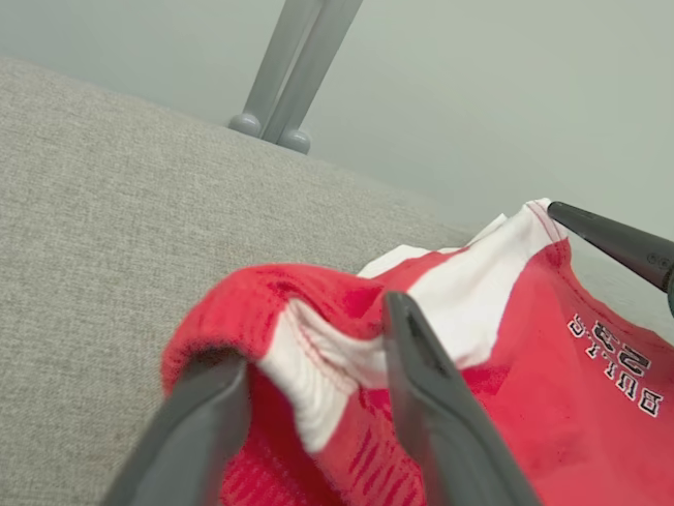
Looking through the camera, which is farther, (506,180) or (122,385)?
(506,180)

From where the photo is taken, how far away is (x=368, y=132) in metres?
0.678

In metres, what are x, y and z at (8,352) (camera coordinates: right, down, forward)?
(-0.096, 0.029, 0.140)

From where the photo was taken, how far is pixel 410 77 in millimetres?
636

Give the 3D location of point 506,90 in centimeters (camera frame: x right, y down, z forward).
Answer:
(21.7, -20.9, 67.3)

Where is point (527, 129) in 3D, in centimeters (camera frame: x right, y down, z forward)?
(26.2, -16.9, 71.9)

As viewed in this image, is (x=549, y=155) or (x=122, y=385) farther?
(x=549, y=155)

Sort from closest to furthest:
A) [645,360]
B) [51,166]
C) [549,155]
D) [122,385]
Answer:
1. [122,385]
2. [51,166]
3. [645,360]
4. [549,155]

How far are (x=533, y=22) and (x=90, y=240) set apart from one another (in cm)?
60.2

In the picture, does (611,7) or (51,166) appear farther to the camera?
(611,7)

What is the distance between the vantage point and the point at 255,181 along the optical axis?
0.276 meters

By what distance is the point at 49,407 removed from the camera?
0.134 m

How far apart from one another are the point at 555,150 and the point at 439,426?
2.503 ft

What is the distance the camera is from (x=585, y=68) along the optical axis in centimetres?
67.2

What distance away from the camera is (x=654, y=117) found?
29.39 inches

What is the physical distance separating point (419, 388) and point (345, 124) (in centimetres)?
61.3

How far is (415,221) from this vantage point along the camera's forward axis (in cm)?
32.8

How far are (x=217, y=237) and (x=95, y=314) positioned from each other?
0.229ft

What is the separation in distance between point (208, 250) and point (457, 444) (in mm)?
161

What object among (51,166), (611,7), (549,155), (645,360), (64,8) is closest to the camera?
(51,166)

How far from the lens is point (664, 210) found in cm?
88.4

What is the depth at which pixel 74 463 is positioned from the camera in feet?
0.417

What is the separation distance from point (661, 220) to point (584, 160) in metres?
0.241
